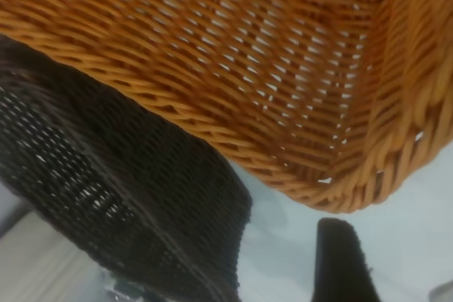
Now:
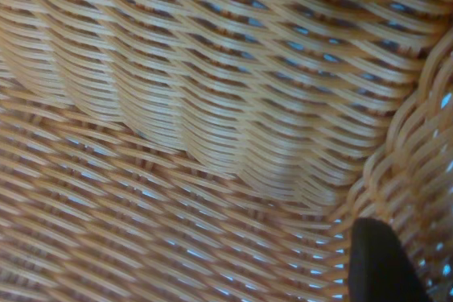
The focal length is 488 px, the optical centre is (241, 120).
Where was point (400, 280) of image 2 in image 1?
on the gripper
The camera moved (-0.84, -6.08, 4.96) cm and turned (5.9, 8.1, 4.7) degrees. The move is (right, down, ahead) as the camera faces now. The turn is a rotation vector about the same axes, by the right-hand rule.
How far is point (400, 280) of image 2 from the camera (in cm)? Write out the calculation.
In image 1: it moves with the camera, so can't triangulate
Depth ≈ 9.2 cm
